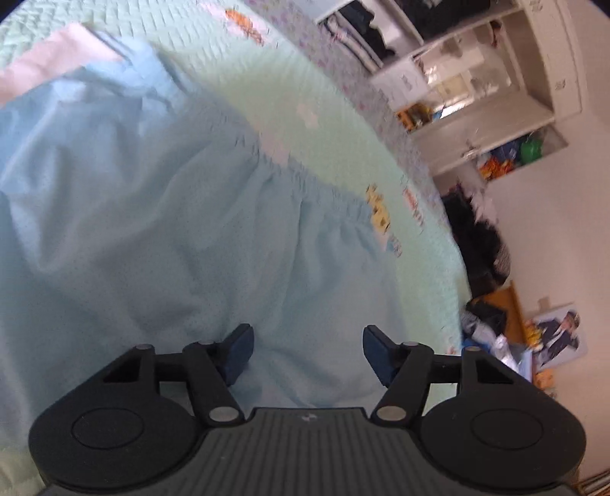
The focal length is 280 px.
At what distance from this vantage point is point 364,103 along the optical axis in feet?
2.60

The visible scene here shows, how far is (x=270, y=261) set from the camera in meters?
0.19

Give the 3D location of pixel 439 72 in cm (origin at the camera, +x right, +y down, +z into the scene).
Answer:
(150.7, -219.6, 244.8)

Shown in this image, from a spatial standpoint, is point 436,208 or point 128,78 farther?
point 436,208

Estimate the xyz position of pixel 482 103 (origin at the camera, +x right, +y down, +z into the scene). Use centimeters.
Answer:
(198.9, -184.2, 241.3)

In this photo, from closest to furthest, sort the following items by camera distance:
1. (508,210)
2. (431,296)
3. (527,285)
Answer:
1. (431,296)
2. (527,285)
3. (508,210)

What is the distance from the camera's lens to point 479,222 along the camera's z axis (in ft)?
6.03

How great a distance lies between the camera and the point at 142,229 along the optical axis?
12.5 cm

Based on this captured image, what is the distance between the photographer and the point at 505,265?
5.546 ft

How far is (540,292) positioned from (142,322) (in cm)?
242.1

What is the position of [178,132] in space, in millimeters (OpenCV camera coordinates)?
(-90, -92, 167)

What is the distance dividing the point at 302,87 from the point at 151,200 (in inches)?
14.80

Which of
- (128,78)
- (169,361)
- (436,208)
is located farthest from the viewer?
(436,208)

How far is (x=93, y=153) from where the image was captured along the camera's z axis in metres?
0.11

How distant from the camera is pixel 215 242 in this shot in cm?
16.1

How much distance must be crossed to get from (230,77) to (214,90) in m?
0.05

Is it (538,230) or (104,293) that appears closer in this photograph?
(104,293)

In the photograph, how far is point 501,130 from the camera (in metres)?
2.12

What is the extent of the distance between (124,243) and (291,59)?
1.613 ft

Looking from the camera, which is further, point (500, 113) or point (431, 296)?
point (500, 113)

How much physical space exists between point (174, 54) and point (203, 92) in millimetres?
60

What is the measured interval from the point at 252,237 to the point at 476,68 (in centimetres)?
374.0

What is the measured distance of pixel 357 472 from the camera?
0.05m
